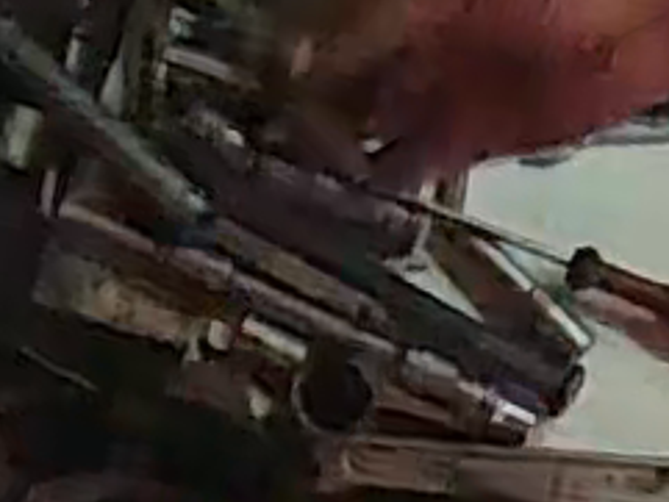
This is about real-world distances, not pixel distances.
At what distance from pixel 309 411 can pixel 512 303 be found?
101mm

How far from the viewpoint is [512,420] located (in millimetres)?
726

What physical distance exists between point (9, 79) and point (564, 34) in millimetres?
350

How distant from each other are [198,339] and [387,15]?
28.5 cm

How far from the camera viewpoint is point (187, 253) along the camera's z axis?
74.2cm

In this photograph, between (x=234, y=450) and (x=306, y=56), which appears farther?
(x=234, y=450)

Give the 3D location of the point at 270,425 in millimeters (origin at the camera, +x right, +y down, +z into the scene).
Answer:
(-28, 76, 728)

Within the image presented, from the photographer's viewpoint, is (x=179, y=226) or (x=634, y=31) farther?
(x=179, y=226)

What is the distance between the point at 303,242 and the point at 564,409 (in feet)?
0.445

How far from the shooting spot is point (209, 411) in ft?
2.400

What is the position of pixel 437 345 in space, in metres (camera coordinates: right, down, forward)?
(0.045, 0.041, 0.732)

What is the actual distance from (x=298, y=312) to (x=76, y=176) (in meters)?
0.115

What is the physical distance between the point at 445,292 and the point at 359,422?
69mm

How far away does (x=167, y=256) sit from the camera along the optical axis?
74.4 centimetres

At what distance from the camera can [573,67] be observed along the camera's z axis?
50.3cm

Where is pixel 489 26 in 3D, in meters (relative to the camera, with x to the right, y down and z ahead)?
(0.046, -0.066, 0.490)

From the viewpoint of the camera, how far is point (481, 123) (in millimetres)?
536

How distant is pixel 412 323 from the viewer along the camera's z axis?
0.734 meters

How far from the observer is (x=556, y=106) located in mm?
523

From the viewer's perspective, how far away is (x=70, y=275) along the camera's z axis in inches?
30.13

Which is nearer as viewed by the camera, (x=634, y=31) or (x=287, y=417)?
(x=634, y=31)
